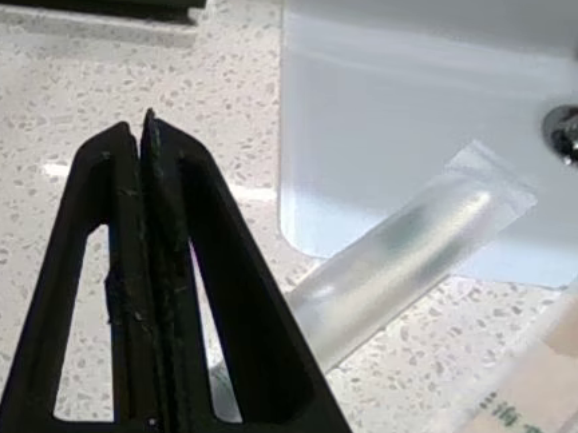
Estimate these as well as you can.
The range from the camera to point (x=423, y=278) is 40.3 cm.
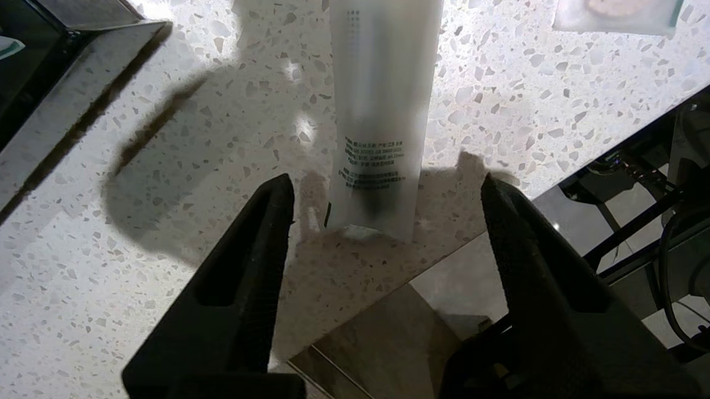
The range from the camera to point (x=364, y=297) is 17.8 cm.
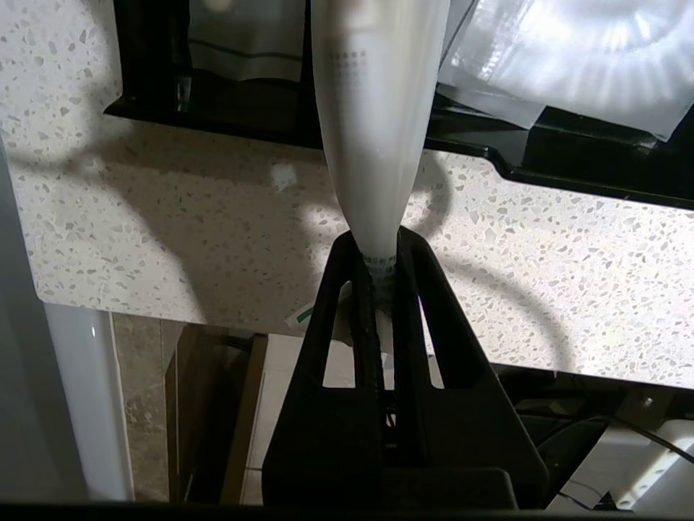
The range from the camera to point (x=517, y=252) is 23.1 cm.
